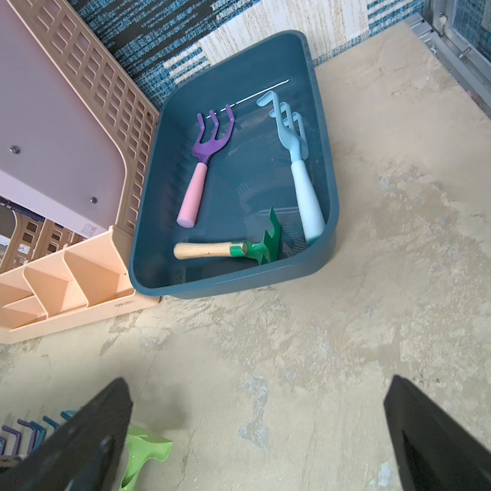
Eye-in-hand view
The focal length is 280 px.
1. Would it be incorrect to say the pink handle near 201,170 sits farther from the lens than the light green rake?
no
2. Subtracting the camera distance of the pink handle near 201,170 from that of the light green rake, is the result negative or positive?
negative
3. Would the light green rake be right of centre in a horizontally flipped copy of this image?
yes
4. Once the picture is rotated 180 degrees, which would have the smaller top-origin y pixel value, the wooden handle near 224,250 or the pink handle near 201,170?
the wooden handle
5. If the robot grabbed at the view's centre and missed the light green rake, which way should the next attempt move, right or left?
left
6. Suppose the picture is rotated 360 degrees. Which side of the gripper would the pink handle near 201,170 then be on, right or left?
left
